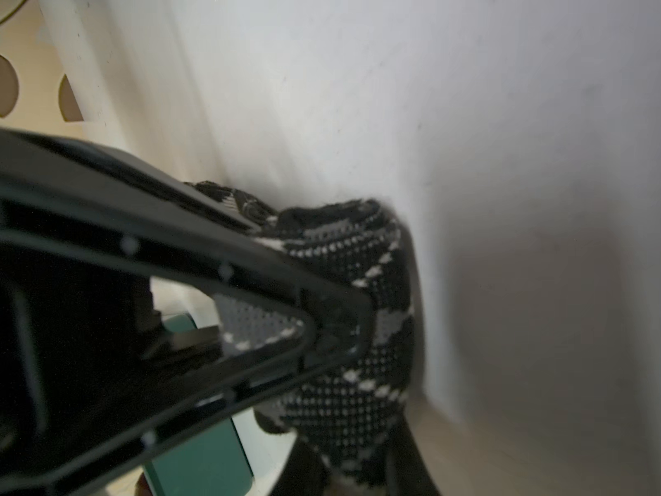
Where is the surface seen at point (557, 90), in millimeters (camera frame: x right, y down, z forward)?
(39, -25, 43)

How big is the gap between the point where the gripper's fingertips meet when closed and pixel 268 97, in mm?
107

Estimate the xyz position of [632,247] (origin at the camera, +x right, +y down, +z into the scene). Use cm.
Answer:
(5.1, 0.0, 4.2)

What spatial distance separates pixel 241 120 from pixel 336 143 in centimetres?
6.0

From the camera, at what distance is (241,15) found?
102 mm

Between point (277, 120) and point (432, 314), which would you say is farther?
point (277, 120)

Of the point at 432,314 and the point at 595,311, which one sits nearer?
the point at 595,311

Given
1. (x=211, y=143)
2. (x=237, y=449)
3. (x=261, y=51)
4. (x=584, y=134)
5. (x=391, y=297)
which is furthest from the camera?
(x=237, y=449)

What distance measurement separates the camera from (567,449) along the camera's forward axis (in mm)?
60

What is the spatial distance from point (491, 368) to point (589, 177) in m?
0.05

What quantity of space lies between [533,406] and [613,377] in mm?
20

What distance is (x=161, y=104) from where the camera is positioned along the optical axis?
0.650 feet

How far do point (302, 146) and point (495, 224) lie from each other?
6.6cm

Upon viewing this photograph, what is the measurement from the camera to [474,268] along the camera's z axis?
6.5cm

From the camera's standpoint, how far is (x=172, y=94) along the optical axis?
178 mm

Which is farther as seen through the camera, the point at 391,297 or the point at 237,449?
the point at 237,449

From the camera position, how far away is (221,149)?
0.483 ft

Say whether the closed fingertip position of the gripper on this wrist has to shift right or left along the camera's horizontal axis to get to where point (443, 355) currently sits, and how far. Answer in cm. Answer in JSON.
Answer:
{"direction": "right", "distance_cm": 2.6}

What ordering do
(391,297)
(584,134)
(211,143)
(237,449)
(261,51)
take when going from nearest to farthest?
(584,134), (391,297), (261,51), (211,143), (237,449)

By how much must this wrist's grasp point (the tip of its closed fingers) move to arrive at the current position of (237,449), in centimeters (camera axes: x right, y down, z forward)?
(-11.7, 17.2, 24.5)

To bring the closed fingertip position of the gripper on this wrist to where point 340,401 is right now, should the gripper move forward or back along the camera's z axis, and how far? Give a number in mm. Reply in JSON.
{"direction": "back", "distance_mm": 32}

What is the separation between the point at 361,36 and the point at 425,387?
0.10m

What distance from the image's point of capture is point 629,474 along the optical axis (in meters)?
0.05

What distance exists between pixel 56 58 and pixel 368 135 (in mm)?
806

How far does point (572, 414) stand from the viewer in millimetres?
57

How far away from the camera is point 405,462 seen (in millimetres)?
60

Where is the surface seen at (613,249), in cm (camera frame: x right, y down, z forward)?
(5.0, 0.0, 4.4)
